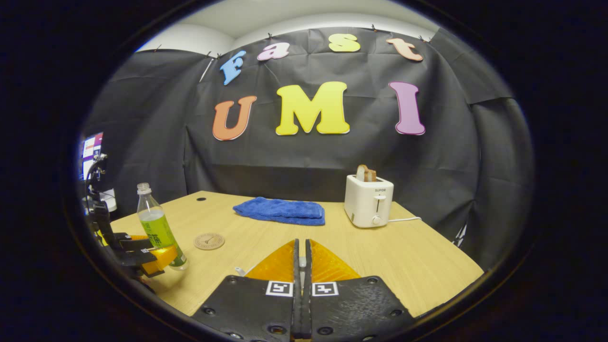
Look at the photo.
The scene depth at the white toaster at 368,206 is 42.6 centimeters.
The scene depth at the folded blue cloth at 280,211 is 54.8 centimeters.
The scene depth at the wooden table at 403,256 is 24.8 centimeters.
The scene depth at the round coaster at 209,241 is 32.1 centimeters.
The scene depth at the point at 265,99 is 74.0 centimeters.
The scene depth at the point at 189,235 is 32.5 centimeters.
